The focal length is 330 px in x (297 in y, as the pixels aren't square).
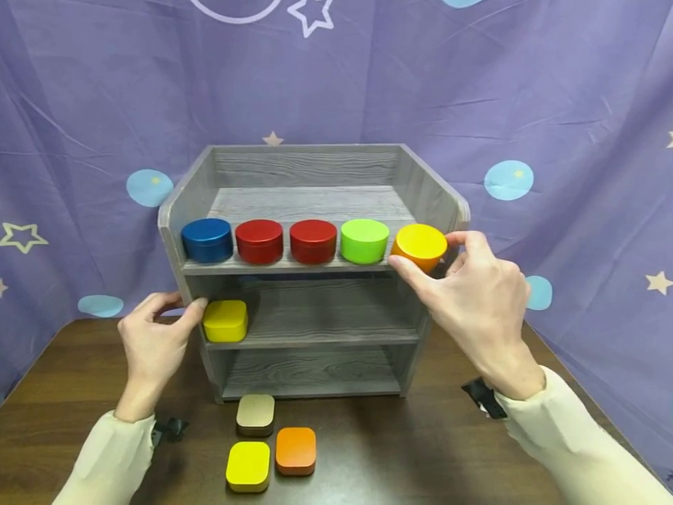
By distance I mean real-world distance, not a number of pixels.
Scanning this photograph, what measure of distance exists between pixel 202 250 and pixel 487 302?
289 millimetres

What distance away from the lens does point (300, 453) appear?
1.496 ft

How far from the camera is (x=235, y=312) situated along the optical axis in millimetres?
449

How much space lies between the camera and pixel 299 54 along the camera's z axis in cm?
48.5

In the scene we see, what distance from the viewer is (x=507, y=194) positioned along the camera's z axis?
1.966 ft

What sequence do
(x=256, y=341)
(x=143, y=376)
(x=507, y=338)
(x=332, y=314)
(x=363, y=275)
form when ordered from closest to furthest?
(x=507, y=338) → (x=143, y=376) → (x=256, y=341) → (x=332, y=314) → (x=363, y=275)

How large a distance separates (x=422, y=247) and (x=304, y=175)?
293 millimetres

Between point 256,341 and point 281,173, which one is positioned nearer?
point 256,341

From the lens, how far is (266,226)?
0.37 m

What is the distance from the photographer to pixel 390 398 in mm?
578

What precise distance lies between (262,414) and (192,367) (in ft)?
0.60

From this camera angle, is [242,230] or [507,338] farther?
[242,230]

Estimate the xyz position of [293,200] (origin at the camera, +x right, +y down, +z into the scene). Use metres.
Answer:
(-0.068, -0.092, 0.527)

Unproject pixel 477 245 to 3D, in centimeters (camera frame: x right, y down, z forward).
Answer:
(13.2, -0.7, 32.8)

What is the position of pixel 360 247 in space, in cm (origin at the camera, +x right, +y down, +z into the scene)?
(2.6, -0.7, 37.3)

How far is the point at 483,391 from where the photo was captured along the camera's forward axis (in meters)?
0.37

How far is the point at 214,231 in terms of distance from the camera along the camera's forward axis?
36.5 cm

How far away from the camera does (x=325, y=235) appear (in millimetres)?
373

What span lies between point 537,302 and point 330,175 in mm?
524

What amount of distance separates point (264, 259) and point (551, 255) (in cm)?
56.4

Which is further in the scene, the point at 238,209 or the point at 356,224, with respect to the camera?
the point at 238,209

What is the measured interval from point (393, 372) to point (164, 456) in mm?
389

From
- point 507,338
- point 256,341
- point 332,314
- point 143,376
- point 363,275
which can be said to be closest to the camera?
point 507,338
